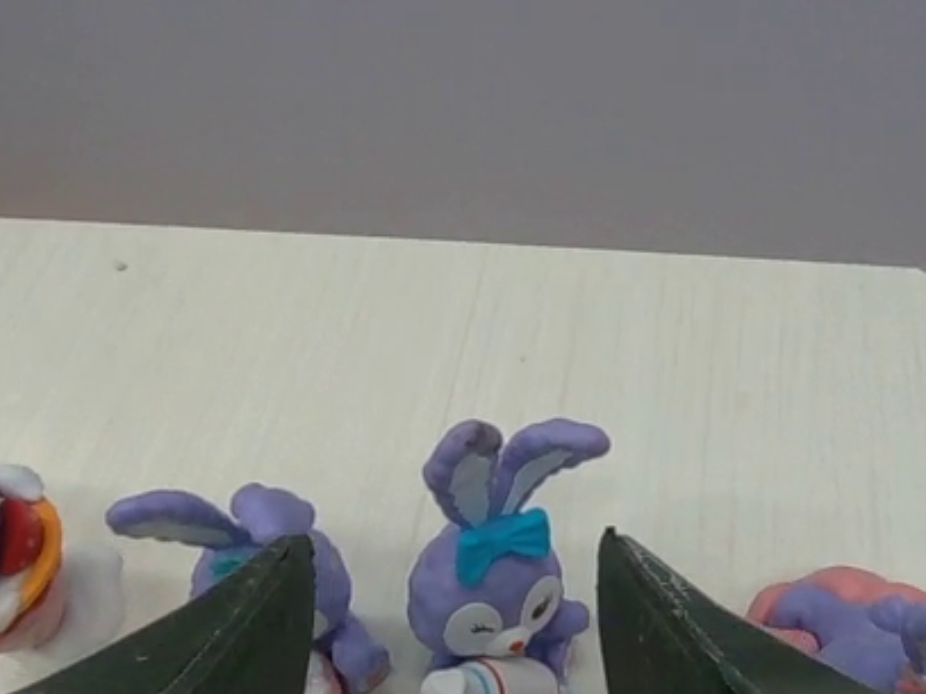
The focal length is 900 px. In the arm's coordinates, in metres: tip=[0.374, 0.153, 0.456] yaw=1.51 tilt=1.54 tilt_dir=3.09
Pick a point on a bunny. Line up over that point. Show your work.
Bunny: pixel (483, 585)
Spot straight below the gripper: (488, 684)
Offset right in the image ≈ 0.001 m
Offset up in the image ≈ 0.014 m
Image right, in the arm's axes = (cos(yaw), sin(yaw)) = (cos(1.51), sin(1.51)) = (0.061, 0.998)
Image up, in the arm's axes = (-sin(yaw), cos(yaw)) = (-0.998, 0.061)
Move = offset right × image right + offset up × image up = 0.001 × (0.061, 0.998) + 0.014 × (-0.998, 0.061) = (-0.014, 0.002) m
Target = tip + move = (0.374, 0.153) + (-0.014, 0.002) = (0.360, 0.155) m
Length of the move = √((-0.014)² + 0.002²) = 0.014 m
Lined up already (within 0.02 m)? 0.014 < 0.02, so yes
